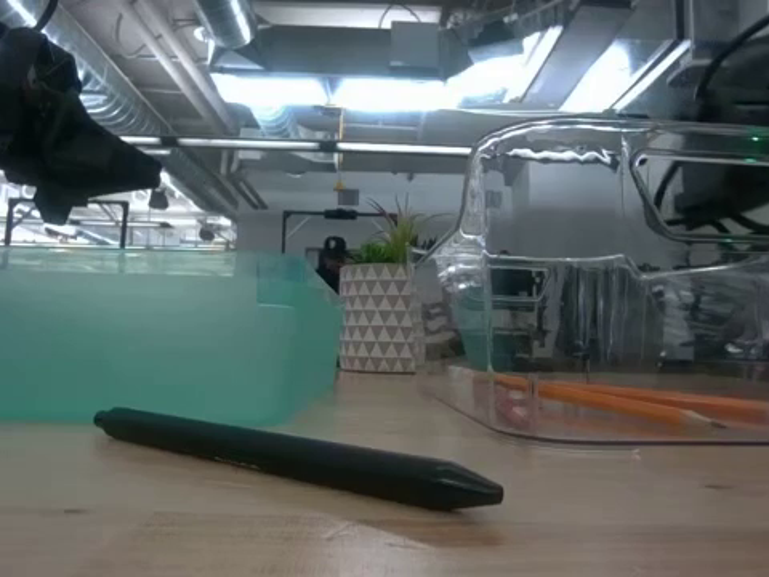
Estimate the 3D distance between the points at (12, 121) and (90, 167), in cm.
6.2
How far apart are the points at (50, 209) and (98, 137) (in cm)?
9.0
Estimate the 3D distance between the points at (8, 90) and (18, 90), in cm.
0.5
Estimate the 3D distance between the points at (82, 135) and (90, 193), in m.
0.05
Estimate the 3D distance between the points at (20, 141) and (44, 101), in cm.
4.9
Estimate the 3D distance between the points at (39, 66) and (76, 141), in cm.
7.1
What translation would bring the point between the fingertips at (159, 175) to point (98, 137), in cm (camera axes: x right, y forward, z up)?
-3.4, -3.0, 2.3
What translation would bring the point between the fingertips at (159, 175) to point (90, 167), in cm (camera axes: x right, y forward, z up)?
-3.5, -3.9, -0.2
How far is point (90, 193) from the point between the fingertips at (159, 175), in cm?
5.5
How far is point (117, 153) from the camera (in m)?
0.40
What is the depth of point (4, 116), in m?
0.33
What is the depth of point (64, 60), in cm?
40.6
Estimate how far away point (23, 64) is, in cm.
32.1
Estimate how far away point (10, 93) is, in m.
0.31
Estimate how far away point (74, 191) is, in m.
0.41
